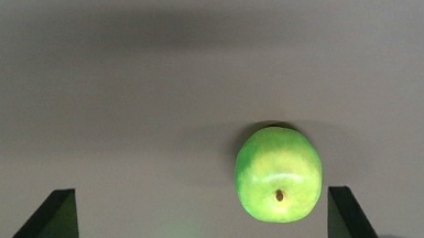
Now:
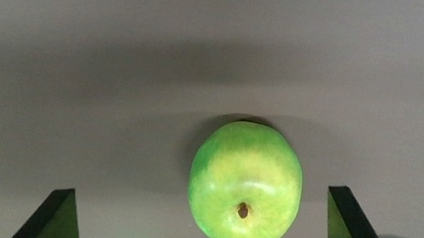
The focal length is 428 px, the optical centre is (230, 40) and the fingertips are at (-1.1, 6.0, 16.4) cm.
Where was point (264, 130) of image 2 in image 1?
[290, 133]
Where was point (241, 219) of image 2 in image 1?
[279, 202]
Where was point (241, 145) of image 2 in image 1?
[274, 147]
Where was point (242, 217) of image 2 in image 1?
[279, 200]
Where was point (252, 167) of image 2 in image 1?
[284, 162]
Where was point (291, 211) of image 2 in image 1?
[315, 193]
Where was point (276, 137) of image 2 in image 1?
[300, 137]
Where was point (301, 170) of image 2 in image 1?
[321, 162]
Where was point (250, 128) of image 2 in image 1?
[279, 132]
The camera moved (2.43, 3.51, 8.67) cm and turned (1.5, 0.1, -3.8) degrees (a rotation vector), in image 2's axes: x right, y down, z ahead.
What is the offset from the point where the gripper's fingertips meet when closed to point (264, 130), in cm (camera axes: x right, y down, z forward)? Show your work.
In image 1: (290, 133)
Lens distortion: small
Without the rotation = (290, 133) rotated by (-1.5, -0.1, 3.8) degrees = (283, 149)
Shift in x = 283 - 264 = 19 px
Pixels from centre = 283 - 230 = 53 px
Depth = (focal length * move right - pixels from centre * move ahead) / shift = (428 * 2.43 - 53 * 8.67) / 19 = (1040.04 - 459.51) / 19 = 580.53 / 19 = 30.6 cm
Right of the camera = (x - centre x) * depth / focal length = (264 - 230) * 30.6 / 428 = 2.4 cm
Down from the camera = (y - centre y) * depth / focal length = (130 - 40) * 30.6 / 428 = 6.4 cm
From the fingertips = (right, down, depth) - fingertips = (2.4, 6.4, 30.6) - (-1.1, 6.0, 16.4) = (3.5, 0.4, 14.2) cm
Between the fingers? no
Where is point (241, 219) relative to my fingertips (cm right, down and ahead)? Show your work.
In image 1: (279, 202)
Lens distortion: small
Without the rotation = (279, 202) rotated by (-1.5, -0.1, 3.8) degrees = (267, 218)
Shift in x = 267 - 241 = 26 px
Pixels from centre = 267 - 230 = 37 px
Depth = (focal length * move right - pixels from centre * move ahead) / shift = (428 * 2.43 - 37 * 8.67) / 26 = (1040.04 - 320.79) / 26 = 719.25 / 26 = 27.7 cm
Right of the camera = (x - centre x) * depth / focal length = (241 - 230) * 27.7 / 428 = 0.7 cm
Down from the camera = (y - centre y) * depth / focal length = (219 - 40) * 27.7 / 428 = 11.6 cm
From the fingertips = (right, down, depth) - fingertips = (0.7, 11.6, 27.7) - (-1.1, 6.0, 16.4) = (1.8, 5.6, 11.3) cm
Between the fingers? no
